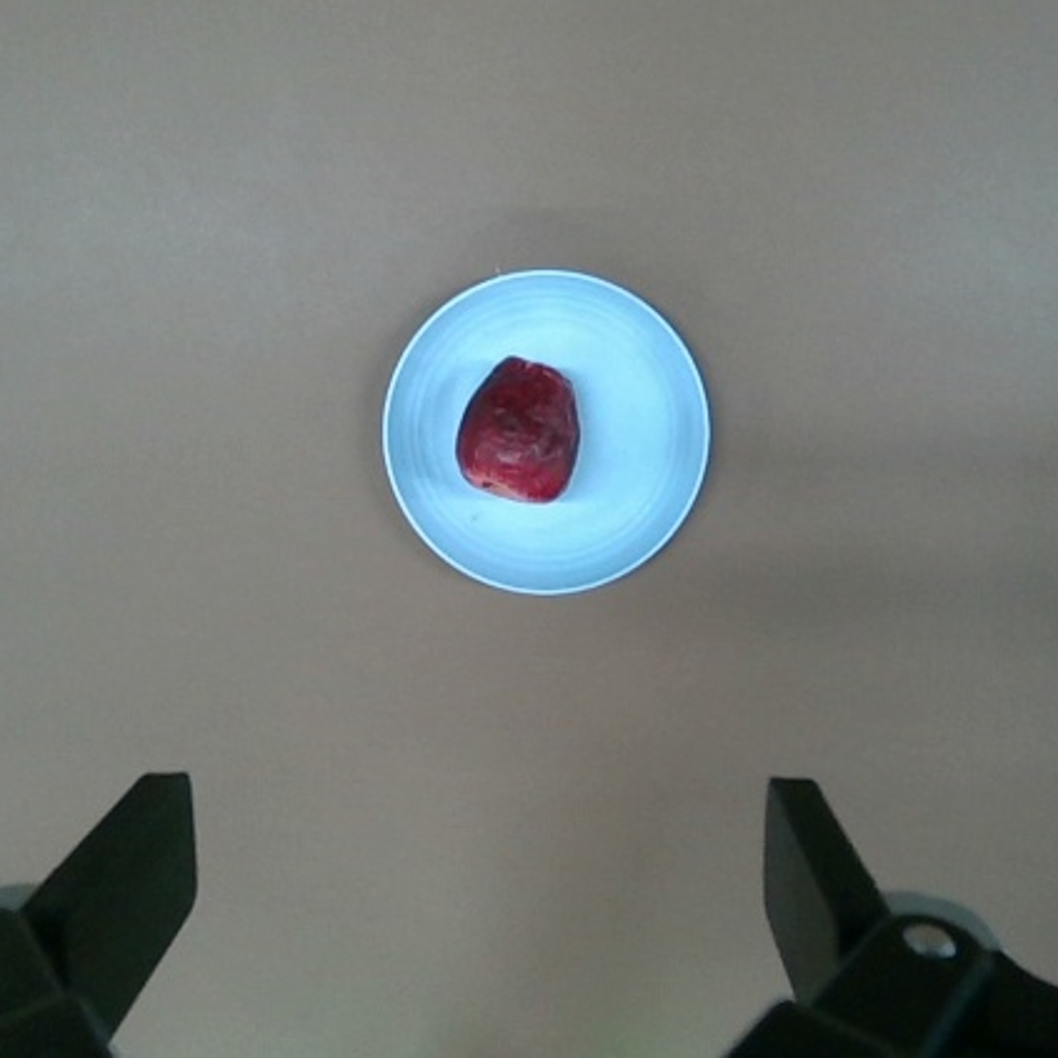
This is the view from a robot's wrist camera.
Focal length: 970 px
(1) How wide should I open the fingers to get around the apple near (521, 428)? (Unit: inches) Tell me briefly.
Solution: I'd say 2.5 inches.
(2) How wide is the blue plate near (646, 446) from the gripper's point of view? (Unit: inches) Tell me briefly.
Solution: I'd put it at 7.8 inches.
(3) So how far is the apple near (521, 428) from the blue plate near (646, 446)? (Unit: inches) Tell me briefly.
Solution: Roughly 4.4 inches.
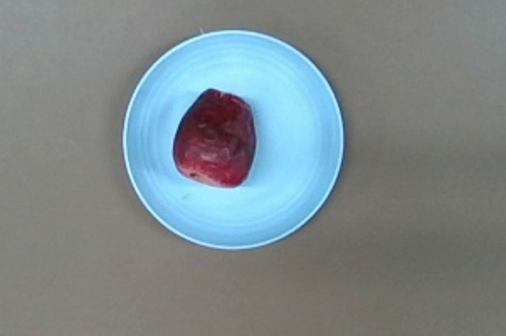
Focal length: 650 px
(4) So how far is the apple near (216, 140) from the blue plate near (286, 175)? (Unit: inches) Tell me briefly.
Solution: Roughly 4.3 inches.
